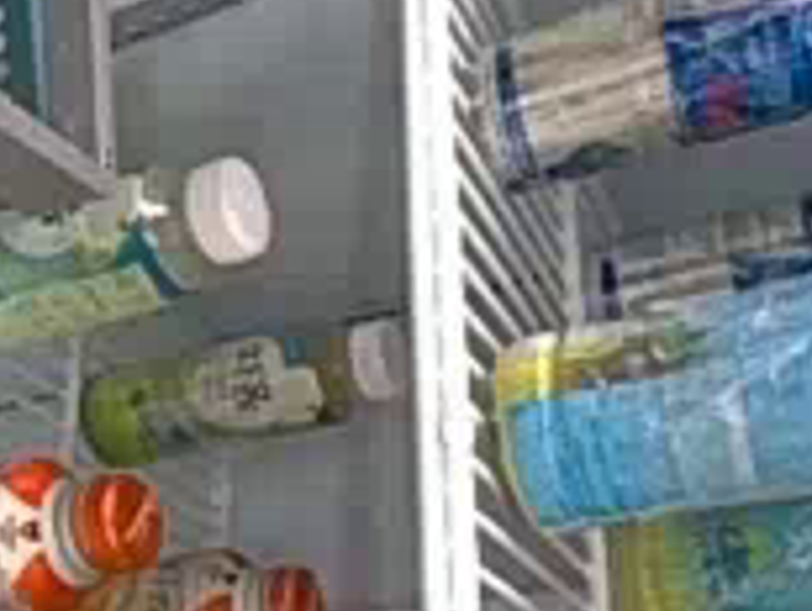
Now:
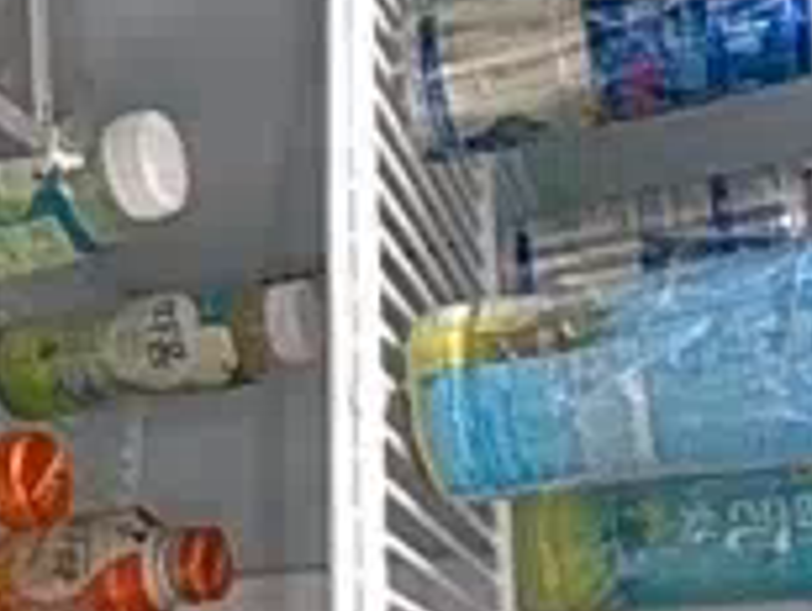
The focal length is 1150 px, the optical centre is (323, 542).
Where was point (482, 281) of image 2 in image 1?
[567, 311]
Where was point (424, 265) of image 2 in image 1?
[508, 297]
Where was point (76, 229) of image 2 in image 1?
[161, 276]
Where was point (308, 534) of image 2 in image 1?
[399, 572]
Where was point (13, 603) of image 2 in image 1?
out of view
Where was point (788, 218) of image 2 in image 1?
out of view
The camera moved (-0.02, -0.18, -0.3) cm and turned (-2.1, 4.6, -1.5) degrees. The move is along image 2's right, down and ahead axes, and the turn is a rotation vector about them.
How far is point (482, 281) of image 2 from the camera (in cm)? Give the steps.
Same point in image 1: (567, 311)
Lens distortion: small
Corrected for the turn = (567, 311) rotated by (2.1, -4.6, 1.5) degrees = (480, 276)
Disparity in y = 276 - 281 = -5 px, too small to triangulate
Depth by eye ≈ 50.1 cm
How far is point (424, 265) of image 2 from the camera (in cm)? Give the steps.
Same point in image 1: (508, 297)
Lens distortion: small
Corrected for the turn = (508, 297) rotated by (2.1, -4.6, 1.5) degrees = (422, 259)
Disparity in y = 259 - 265 = -6 px, too small to triangulate
Depth by eye ≈ 42.2 cm
